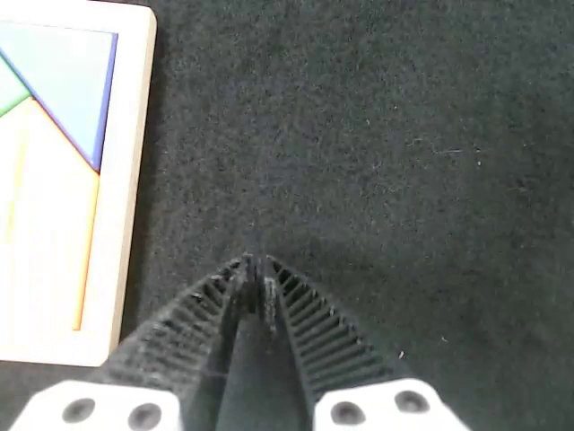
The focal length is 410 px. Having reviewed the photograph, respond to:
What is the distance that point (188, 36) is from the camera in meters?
0.149

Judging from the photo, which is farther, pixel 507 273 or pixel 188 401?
pixel 507 273

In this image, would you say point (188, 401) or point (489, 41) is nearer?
point (188, 401)

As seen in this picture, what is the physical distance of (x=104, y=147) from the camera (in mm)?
142

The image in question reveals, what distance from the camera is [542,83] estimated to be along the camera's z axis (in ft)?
0.503

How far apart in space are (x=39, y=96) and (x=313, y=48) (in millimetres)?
99

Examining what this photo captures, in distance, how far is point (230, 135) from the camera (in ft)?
0.481

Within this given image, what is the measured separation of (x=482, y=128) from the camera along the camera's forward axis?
151 mm

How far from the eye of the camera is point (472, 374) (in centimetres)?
14.2

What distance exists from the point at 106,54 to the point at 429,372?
0.521ft

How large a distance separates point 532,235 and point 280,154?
3.75 inches

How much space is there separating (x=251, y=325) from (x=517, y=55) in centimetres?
13.9

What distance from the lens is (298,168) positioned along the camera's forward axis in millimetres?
146

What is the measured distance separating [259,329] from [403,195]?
69 millimetres

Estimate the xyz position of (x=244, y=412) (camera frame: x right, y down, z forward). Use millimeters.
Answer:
(-12, 67, 136)

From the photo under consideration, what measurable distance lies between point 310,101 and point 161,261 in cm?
7.8

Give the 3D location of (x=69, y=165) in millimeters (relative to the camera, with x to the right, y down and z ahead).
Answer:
(-73, -15, 140)

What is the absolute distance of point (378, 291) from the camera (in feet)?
0.469

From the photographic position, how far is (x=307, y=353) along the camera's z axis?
91mm

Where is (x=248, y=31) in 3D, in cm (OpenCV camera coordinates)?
(-1.2, -6.5, 15.0)
